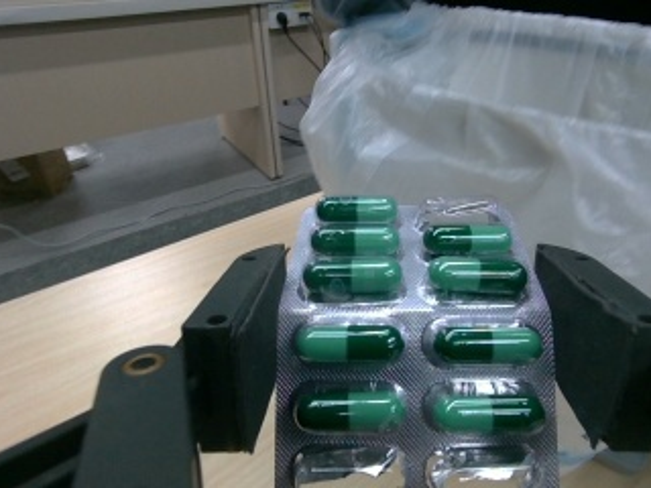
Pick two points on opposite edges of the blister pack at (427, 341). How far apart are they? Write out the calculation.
Real size ≈ 5.3 cm
Endpoints: (279, 341), (552, 341)
Size in pixels = 552 - 279 = 273 px
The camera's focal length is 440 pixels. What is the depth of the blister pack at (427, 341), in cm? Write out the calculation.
Depth = focal length × real size / size in pixels = 440 × 5.3 / 273 = 8.5 cm
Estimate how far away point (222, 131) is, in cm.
203.0
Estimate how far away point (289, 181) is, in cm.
179.7
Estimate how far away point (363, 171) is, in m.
0.179
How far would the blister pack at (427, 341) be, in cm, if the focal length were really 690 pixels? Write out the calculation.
Depth = focal length × real size / size in pixels = 690 × 5.3 / 273 = 13.4 cm
